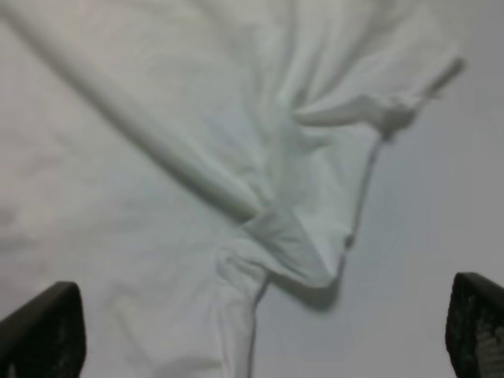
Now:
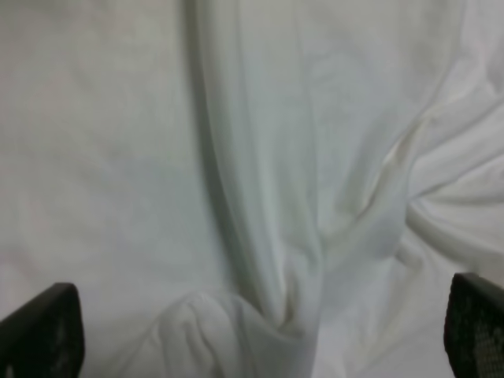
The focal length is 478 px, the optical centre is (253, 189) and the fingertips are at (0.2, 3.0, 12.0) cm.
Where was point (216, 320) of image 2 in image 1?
[243, 245]
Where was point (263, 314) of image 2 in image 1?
[255, 215]
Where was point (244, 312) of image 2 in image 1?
[249, 227]
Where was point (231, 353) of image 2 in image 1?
[266, 256]
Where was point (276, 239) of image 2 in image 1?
[231, 177]
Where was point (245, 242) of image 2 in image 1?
[220, 192]
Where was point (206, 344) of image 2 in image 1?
[251, 263]
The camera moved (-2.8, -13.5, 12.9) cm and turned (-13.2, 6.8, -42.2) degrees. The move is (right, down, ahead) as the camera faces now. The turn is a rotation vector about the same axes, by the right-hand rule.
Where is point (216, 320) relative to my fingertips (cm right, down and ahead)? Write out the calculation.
Same point in image 1: (243, 245)
Lens distortion: small
Corrected for the turn = (243, 245) rotated by (13.2, -6.8, 42.2) degrees = (194, 102)
Parallax in y = 102 - 320 = -218 px
Pixels from centre = 102 - 189 = -87 px
Depth = (focal length * move down - pixels from centre * move ahead) / parallax = (478 * (-13.5) - (-87) * 12.9) / (-218) = (-6453 - (-1122.3)) / (-218) = -5330.7 / (-218) = 24.5 cm
Right of the camera = (x - centre x) * depth / focal length = (216 - 253) * 24.5 / 478 = -1.9 cm
Down from the camera = (y - centre y) * depth / focal length = (320 - 189) * 24.5 / 478 = 6.7 cm
Offset = (right, down, depth) - fingertips = (-1.9, 6.7, 24.5) - (0.2, 3.0, 12.0) = (-2.1, 3.7, 12.5) cm
Would the fingertips close on that exact spot? no
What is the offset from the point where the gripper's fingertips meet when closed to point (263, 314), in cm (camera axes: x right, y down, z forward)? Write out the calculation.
Same point in image 1: (255, 215)
Lens distortion: small
Corrected for the turn = (255, 215) rotated by (13.2, -6.8, 42.2) degrees = (224, 88)
Parallax in y = 88 - 314 = -226 px
Pixels from centre = 88 - 189 = -101 px
Depth = (focal length * move down - pixels from centre * move ahead) / parallax = (478 * (-13.5) - (-101) * 12.9) / (-226) = (-6453 - (-1302.9)) / (-226) = -5150.1 / (-226) = 22.8 cm
Right of the camera = (x - centre x) * depth / focal length = (263 - 253) * 22.8 / 478 = 0.5 cm
Down from the camera = (y - centre y) * depth / focal length = (314 - 189) * 22.8 / 478 = 6.0 cm
Offset = (right, down, depth) - fingertips = (0.5, 6.0, 22.8) - (0.2, 3.0, 12.0) = (0.3, 3.0, 10.8) cm
Would the fingertips close on that exact spot? no
